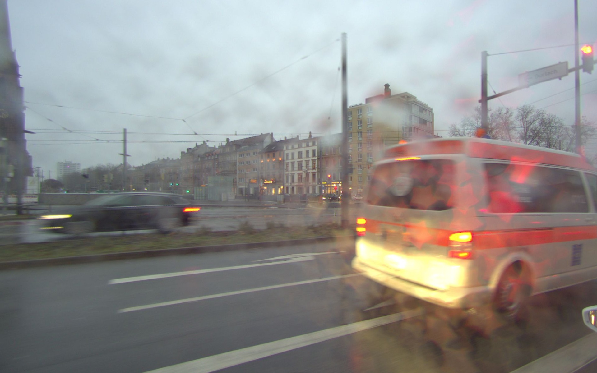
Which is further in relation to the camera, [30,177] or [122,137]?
[30,177]

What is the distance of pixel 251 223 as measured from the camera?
10.9 m

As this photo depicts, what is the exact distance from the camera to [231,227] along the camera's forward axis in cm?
1092

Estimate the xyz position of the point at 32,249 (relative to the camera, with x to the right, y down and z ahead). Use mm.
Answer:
(-5895, 1289, 6732)

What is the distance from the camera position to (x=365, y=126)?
75.5 meters

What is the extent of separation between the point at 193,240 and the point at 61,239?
149 inches

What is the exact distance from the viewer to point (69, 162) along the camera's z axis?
2670 centimetres

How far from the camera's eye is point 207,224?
9962mm

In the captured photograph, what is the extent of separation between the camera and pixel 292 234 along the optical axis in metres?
8.95

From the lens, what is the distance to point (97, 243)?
23.2ft

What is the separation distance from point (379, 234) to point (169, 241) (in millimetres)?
5890

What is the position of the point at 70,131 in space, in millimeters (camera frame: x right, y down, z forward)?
(-20035, -4763, 26605)

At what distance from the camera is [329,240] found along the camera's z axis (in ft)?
27.8

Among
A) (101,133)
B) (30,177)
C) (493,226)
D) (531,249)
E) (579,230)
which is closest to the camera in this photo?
(493,226)

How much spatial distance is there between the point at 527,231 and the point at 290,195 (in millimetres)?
48267

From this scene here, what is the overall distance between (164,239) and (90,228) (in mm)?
3381

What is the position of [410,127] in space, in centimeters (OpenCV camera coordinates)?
(2601, -1400, 7244)

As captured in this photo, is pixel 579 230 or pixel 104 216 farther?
pixel 104 216

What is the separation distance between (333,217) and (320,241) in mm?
4678

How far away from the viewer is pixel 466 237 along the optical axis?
10.5ft

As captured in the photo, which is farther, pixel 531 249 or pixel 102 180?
pixel 102 180

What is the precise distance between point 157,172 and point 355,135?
155 ft

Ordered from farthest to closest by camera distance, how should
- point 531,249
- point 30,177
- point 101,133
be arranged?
point 30,177 > point 101,133 > point 531,249
